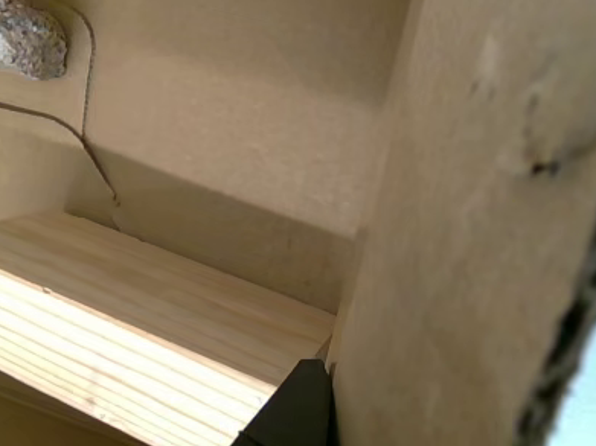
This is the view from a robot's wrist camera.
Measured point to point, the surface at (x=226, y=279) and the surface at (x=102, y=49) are 115 mm apart.
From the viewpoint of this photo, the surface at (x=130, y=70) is 261 mm away.
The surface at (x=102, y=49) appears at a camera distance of 264 mm.
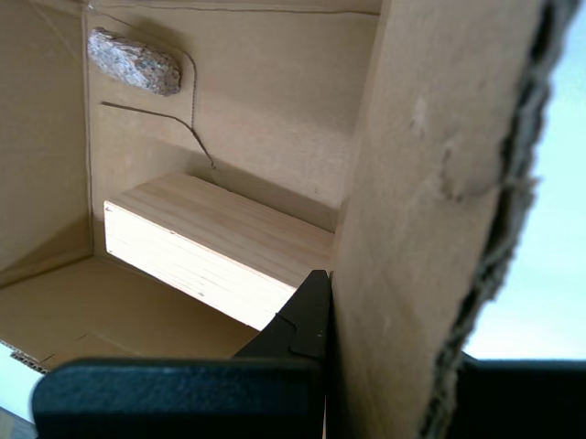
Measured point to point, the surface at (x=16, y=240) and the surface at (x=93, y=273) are 61 mm apart.
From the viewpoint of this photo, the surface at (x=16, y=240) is 280 mm away.
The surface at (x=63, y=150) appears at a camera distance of 295 mm.
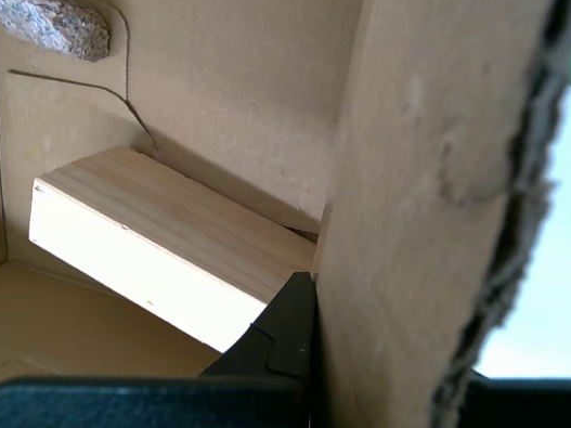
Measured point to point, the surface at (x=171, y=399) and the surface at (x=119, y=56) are 256 mm apart.
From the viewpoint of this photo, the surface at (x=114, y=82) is 255 mm away.
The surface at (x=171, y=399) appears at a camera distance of 34 mm.
